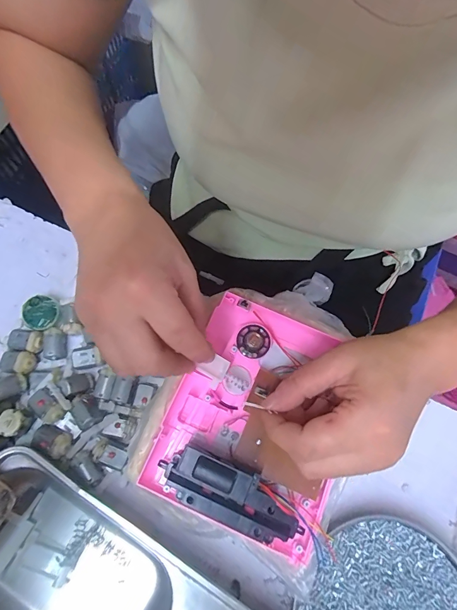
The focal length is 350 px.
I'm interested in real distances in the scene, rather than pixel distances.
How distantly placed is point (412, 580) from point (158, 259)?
0.30 m

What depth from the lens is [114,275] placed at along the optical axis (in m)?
0.20

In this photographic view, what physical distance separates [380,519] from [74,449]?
0.25 metres

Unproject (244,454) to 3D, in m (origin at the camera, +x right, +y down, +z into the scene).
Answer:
(0.012, 0.114, 0.270)

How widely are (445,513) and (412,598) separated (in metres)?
0.07

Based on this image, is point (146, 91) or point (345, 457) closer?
point (345, 457)

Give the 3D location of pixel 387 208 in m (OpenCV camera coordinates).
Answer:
(0.111, -0.067, 0.247)

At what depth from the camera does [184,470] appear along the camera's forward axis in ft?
0.78

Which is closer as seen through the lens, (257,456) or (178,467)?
(178,467)

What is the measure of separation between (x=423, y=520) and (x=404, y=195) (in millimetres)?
264

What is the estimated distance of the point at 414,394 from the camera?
8.87 inches

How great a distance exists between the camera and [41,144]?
0.28 metres

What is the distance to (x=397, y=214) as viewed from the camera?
248 mm

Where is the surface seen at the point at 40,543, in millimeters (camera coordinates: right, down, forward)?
(-144, 183, 272)

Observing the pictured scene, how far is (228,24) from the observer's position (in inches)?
7.29

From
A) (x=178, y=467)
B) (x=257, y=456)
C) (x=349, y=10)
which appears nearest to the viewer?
(x=349, y=10)

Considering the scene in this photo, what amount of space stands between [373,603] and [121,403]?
24.4 centimetres

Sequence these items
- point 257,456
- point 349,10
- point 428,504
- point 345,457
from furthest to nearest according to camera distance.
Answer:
1. point 428,504
2. point 257,456
3. point 345,457
4. point 349,10

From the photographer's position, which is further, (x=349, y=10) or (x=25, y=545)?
(x=25, y=545)

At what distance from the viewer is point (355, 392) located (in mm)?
218

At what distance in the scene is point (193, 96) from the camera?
0.23 meters

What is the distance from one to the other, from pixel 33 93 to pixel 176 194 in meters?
0.19

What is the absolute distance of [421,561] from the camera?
0.27m
